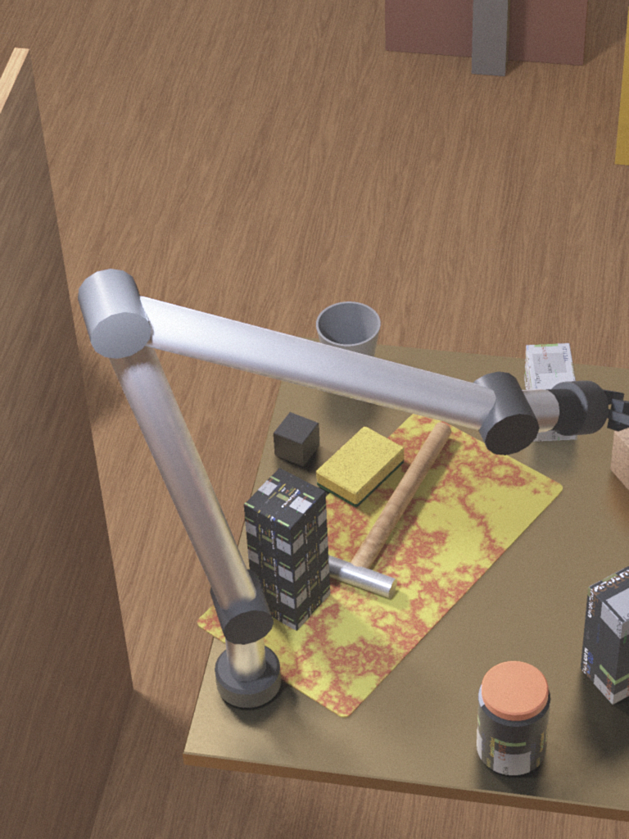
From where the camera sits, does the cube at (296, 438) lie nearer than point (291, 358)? No
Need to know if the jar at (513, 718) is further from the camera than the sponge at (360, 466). No
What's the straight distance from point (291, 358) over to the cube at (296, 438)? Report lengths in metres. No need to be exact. 0.7 m
